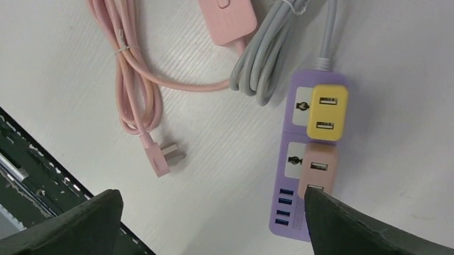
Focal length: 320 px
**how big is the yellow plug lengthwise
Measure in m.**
0.04 metres

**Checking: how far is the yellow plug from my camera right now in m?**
0.23 metres

